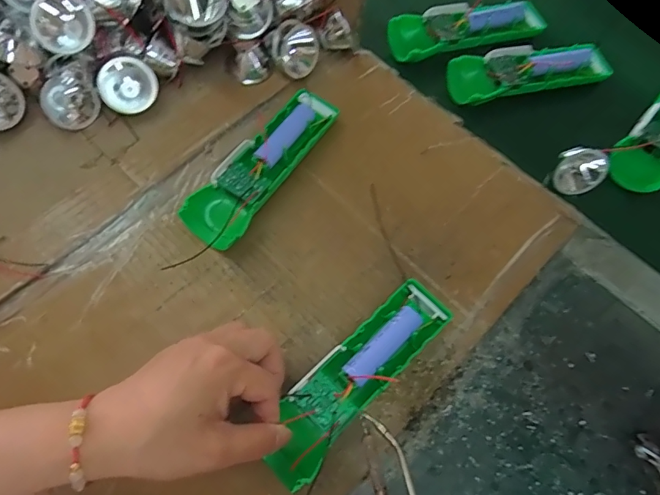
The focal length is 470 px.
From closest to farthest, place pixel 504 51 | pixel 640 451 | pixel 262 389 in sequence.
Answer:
pixel 262 389 → pixel 640 451 → pixel 504 51

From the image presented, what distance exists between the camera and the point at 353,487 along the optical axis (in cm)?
31.1

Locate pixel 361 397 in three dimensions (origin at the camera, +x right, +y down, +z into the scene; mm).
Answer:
(21, 100, 312)

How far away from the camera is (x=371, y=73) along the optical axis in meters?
0.43

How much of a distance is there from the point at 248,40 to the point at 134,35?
9.4 centimetres

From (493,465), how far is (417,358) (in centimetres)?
8.6

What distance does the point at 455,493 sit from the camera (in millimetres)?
315

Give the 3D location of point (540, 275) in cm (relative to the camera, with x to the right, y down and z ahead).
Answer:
(16.7, 2.3, 37.1)

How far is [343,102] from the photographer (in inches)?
16.51

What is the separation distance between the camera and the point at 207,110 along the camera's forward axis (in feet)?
1.34

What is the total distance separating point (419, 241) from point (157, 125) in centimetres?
24.3

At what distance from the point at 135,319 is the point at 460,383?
0.799 ft

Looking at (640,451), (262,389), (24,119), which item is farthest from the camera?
(24,119)

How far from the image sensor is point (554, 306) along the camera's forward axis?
364 millimetres

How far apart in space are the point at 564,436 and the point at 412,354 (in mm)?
123

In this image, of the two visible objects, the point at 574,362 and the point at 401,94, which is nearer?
the point at 574,362

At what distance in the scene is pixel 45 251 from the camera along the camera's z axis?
0.35m

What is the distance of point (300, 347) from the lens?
0.34 metres

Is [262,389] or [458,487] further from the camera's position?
[458,487]

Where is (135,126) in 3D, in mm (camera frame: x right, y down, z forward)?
(-166, -103, 399)

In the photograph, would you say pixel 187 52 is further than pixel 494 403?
Yes

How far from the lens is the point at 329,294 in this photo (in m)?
0.36

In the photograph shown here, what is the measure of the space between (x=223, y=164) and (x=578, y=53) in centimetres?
33.3
